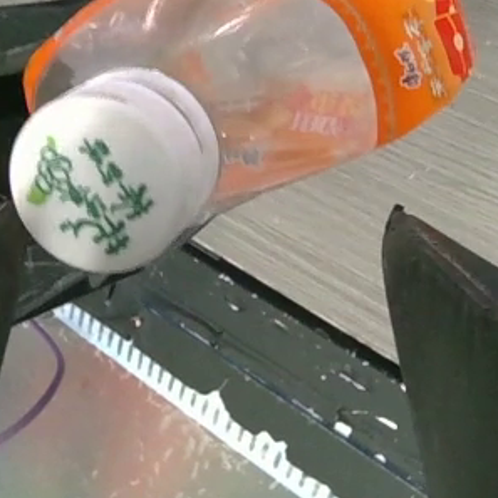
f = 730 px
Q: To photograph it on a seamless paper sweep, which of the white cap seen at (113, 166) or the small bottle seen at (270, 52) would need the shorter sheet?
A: the white cap
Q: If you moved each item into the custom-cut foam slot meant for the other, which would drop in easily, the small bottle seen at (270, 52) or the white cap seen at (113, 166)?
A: the white cap
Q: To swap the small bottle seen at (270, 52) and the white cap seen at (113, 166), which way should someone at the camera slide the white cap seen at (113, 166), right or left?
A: right
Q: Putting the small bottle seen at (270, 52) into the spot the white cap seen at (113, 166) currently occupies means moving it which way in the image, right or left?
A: left
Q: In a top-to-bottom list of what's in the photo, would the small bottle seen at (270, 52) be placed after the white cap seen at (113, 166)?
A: no
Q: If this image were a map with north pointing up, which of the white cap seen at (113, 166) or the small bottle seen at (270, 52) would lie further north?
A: the small bottle
